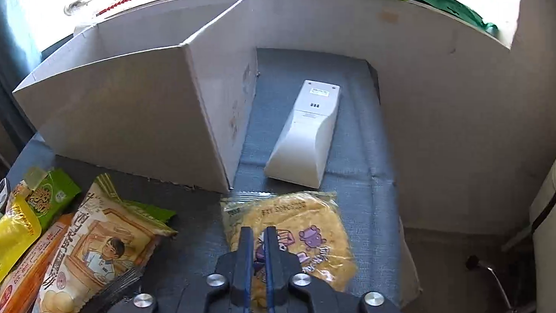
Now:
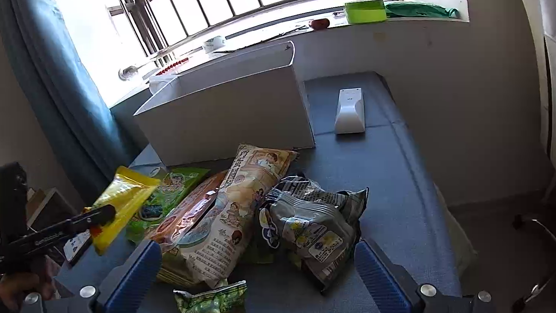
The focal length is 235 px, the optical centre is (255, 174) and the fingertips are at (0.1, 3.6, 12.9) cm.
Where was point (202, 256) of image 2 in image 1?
out of view
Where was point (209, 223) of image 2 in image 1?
out of view
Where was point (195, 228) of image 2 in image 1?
out of view
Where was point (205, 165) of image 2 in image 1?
[83, 178]
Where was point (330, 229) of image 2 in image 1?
out of view
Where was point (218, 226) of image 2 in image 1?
out of view
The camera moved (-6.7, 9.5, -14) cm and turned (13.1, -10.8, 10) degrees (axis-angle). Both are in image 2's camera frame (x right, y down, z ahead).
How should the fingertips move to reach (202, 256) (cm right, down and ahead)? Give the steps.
In image 1: out of view, so can't triangulate
Depth by eye ≈ 17.3 cm
Right of the camera ≈ -4.2 cm
Down from the camera ≈ 6.4 cm
From the fingertips = (right, down, depth) - fingertips = (-4.2, 6.4, 17.3) - (0.1, 3.6, 12.9) = (-4.3, 2.8, 4.4) cm
Between the fingers? no
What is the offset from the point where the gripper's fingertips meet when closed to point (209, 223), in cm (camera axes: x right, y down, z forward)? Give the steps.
In image 1: out of view, so can't triangulate
Depth by eye ≈ 18.8 cm
Right of the camera = (x - centre x) × depth / focal length = (209 - 255) × 18.8 / 235 = -3.7 cm
Down from the camera = (y - centre y) × depth / focal length = (223 - 174) × 18.8 / 235 = 3.9 cm
From the fingertips = (right, down, depth) - fingertips = (-3.7, 3.9, 18.8) - (0.1, 3.6, 12.9) = (-3.8, 0.3, 5.9) cm
Between the fingers? no
